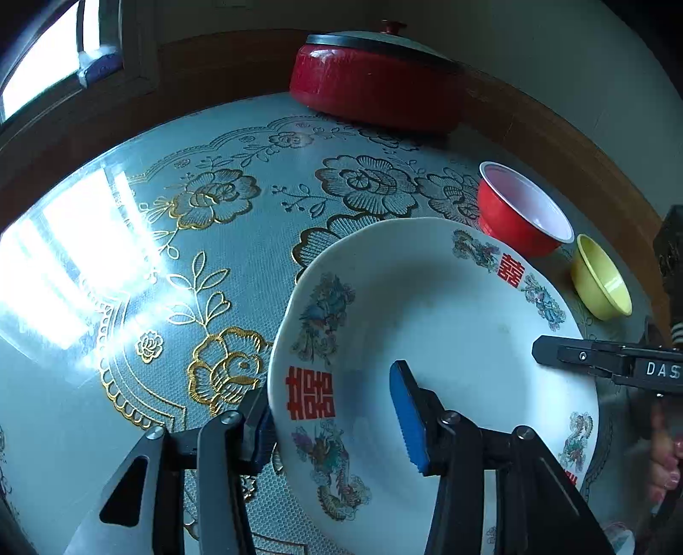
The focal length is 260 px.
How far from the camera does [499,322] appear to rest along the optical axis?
14.9cm

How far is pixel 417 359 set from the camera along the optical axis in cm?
13.6

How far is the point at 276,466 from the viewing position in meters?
0.105

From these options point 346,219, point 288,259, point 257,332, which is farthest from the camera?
point 346,219

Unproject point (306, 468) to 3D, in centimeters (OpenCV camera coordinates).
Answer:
(-1.2, 6.2, 8.0)

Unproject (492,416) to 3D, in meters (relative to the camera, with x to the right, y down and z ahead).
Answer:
(0.089, 0.070, 0.123)

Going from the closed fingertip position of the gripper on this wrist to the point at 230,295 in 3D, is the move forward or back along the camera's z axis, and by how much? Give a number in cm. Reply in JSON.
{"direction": "forward", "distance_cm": 2.2}

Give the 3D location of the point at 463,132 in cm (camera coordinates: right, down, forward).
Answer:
(26.4, -35.1, 43.6)

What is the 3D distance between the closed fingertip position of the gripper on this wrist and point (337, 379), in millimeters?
16

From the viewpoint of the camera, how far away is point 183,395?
0.115 meters

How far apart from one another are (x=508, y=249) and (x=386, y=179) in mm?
151

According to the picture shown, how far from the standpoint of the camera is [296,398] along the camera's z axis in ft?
0.310

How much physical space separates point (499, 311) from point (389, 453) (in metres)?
0.112

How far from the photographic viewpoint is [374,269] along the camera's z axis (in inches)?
5.36

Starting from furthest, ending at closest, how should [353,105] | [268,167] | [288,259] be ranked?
[353,105] → [268,167] → [288,259]

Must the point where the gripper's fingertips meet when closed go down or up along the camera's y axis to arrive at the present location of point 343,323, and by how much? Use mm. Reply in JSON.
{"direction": "up", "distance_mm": 22}

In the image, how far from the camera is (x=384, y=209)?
0.219 meters

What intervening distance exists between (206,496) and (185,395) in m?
0.088

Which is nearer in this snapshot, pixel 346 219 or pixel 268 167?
pixel 346 219

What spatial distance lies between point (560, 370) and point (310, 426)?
6.12 inches

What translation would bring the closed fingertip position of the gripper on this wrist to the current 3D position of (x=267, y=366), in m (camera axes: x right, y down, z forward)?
(-0.038, 0.002, 0.003)

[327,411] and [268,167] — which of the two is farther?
[268,167]

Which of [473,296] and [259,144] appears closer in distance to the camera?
[473,296]

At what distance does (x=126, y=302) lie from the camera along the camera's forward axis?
0.450 feet

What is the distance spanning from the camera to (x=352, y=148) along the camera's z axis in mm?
280

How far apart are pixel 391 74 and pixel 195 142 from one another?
276mm

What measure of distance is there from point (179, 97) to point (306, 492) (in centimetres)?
71.1
